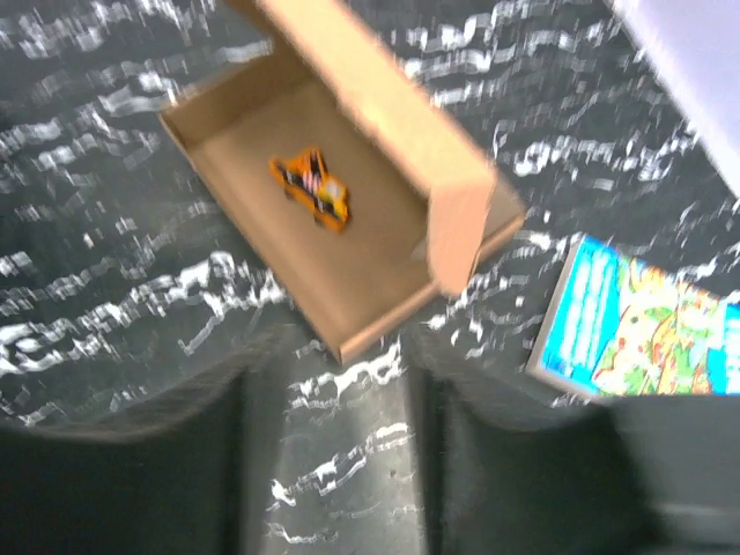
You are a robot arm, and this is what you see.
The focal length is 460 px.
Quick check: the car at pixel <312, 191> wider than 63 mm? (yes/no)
No
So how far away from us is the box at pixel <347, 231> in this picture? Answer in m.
0.415 m or so.
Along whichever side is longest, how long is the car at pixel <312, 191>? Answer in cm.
Estimated 8.1 cm.
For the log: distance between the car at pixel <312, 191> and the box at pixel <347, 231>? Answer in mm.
Estimated: 47 mm.
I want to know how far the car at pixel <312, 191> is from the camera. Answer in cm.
I'd say 40.5 cm.
